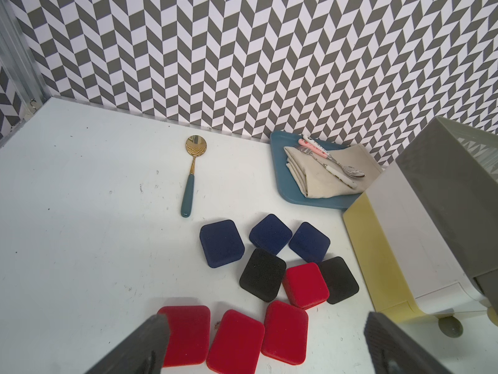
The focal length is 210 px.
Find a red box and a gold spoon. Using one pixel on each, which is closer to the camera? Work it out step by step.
Red box: at (304, 283), depth ≈ 31.3 cm
Gold spoon: at (196, 146), depth ≈ 44.3 cm
Compare the depths: 31.3 < 44.3
Closer: red box
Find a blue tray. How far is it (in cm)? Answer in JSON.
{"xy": [283, 139], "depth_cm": 52.5}
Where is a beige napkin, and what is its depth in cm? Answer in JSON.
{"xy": [318, 183], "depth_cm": 43.8}
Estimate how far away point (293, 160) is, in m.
0.457
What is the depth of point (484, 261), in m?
0.214
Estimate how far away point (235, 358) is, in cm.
23.4
